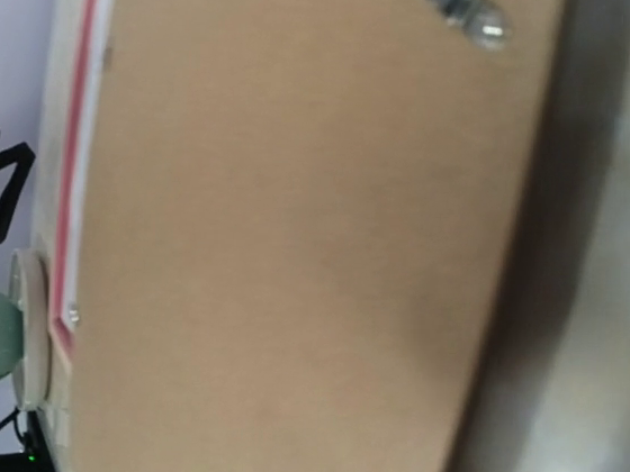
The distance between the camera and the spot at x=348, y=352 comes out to 0.13 m.
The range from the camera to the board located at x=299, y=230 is 0.15 m.
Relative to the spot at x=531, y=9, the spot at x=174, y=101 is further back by 0.13 m.
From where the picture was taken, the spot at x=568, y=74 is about 0.10 m away.
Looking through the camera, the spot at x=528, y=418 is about 0.11 m away.
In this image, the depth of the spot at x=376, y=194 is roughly 0.13 m.
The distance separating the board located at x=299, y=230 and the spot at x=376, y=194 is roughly 0.03 m.
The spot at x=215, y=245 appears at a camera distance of 0.19 m.
